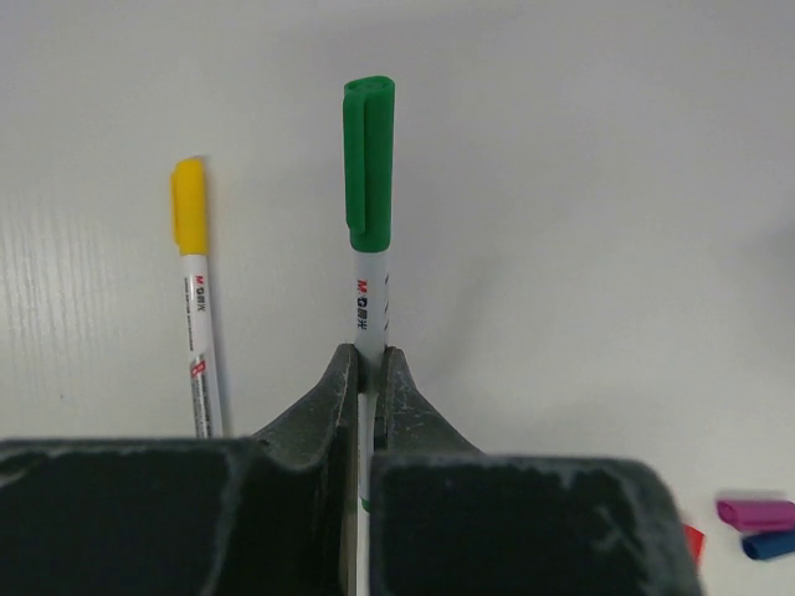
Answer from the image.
Operator: Stitching this image onto the left end of a panorama, would the pen at (189, 198) sit nearer the stitch line than the far edge?
Robot: no
Operator: Which side of the pen at (189, 198) needs a block so the green cap at (368, 104) can't slide sideways into it, left or right, from the camera's view?
Robot: right
